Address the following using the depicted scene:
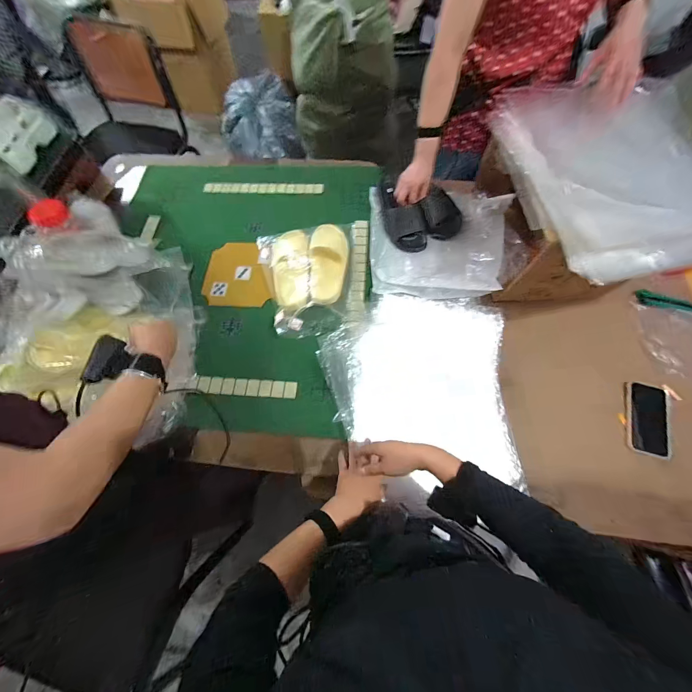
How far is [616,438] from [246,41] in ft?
8.54

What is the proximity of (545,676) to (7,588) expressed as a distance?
68.5 cm

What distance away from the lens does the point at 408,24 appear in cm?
148.1

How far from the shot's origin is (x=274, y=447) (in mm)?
675

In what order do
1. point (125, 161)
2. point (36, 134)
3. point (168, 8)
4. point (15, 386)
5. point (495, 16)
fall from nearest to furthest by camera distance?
point (15, 386) → point (495, 16) → point (36, 134) → point (125, 161) → point (168, 8)

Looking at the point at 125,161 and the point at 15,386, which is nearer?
the point at 15,386

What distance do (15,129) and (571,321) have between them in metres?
1.56

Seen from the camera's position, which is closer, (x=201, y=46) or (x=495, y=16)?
(x=495, y=16)

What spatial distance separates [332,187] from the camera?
39.51 inches

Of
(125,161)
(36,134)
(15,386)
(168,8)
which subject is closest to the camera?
(15,386)

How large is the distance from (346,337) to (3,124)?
107.1 centimetres

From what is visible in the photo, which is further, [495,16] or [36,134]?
[36,134]

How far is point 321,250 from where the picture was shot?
78.4cm

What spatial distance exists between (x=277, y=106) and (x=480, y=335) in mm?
1676

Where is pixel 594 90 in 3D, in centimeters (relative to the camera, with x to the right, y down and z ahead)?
(52.4, -53.8, 62.6)

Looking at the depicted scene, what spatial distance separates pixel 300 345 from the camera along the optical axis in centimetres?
73.1

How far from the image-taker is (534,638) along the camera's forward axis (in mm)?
320

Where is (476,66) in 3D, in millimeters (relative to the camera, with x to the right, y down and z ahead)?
(319, -680, 724)

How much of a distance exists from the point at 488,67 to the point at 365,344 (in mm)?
731

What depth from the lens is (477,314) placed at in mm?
710

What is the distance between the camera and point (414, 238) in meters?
0.84

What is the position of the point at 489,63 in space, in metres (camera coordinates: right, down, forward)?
(0.342, -0.674, 0.708)

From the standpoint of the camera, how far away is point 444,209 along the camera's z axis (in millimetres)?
831
